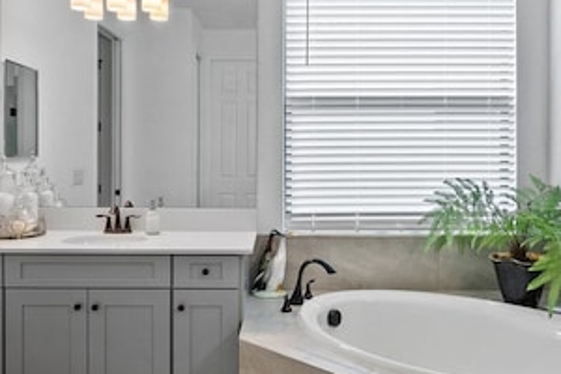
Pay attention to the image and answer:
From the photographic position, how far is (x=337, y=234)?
3.04 m

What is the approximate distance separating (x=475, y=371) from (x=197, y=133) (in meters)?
1.63

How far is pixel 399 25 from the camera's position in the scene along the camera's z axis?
3016 mm

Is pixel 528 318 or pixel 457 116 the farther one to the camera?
pixel 457 116

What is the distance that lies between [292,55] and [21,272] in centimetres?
157

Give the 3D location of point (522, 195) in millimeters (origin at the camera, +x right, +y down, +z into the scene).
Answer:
(1130, 35, 2911)

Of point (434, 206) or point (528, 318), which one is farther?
point (434, 206)

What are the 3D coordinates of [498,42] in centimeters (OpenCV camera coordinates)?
(108, -72, 303)

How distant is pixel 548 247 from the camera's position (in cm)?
249

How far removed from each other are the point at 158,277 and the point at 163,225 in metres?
0.55

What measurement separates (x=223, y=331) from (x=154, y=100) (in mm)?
1156

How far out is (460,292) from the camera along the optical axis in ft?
9.86

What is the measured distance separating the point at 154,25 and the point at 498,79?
1.71m

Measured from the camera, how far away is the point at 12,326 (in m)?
2.56

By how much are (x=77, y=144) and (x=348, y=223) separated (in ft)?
4.56

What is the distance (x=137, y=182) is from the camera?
302cm

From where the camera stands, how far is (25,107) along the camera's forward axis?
2.99 m

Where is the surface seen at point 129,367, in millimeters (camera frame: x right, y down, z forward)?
(-608, 725, 2554)

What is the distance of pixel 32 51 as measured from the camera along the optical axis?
2988 mm

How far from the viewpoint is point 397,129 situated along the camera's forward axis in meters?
3.06

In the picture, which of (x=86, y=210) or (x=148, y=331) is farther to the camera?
(x=86, y=210)
